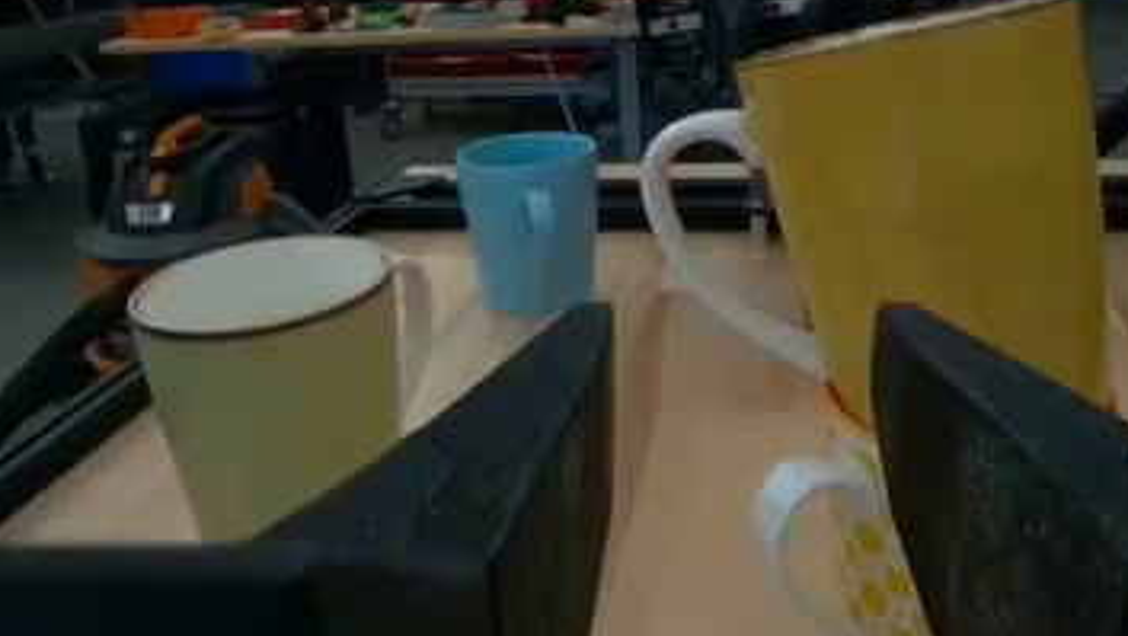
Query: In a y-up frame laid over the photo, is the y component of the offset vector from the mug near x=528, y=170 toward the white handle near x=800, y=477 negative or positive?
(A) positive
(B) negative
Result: B
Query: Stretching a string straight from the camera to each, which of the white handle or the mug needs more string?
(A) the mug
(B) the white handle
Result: A
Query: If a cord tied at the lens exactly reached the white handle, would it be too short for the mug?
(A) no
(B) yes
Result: B
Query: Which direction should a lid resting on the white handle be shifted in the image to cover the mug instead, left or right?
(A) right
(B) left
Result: B
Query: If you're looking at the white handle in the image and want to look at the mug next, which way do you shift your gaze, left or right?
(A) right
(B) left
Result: B
